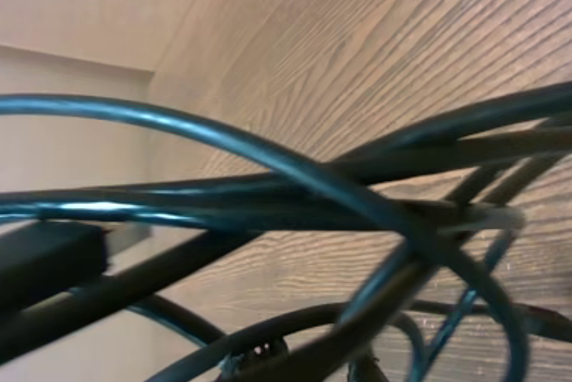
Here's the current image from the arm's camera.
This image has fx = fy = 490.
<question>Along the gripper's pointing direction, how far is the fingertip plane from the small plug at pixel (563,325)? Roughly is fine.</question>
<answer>10 centimetres</answer>
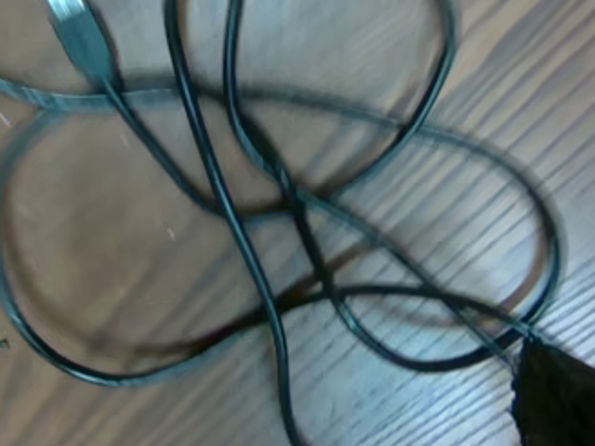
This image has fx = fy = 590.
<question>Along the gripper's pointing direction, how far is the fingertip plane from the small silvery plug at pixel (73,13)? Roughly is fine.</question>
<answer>15 centimetres</answer>
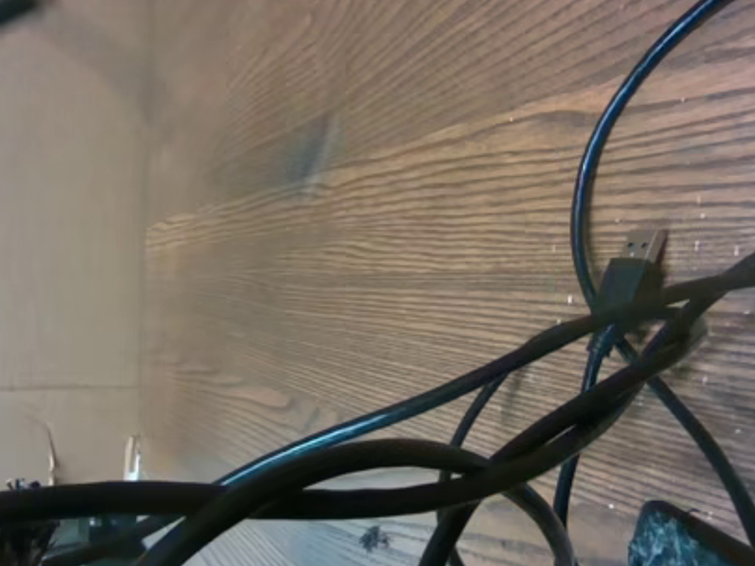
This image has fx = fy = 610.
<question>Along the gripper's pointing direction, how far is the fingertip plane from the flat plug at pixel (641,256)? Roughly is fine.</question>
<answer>14 centimetres</answer>
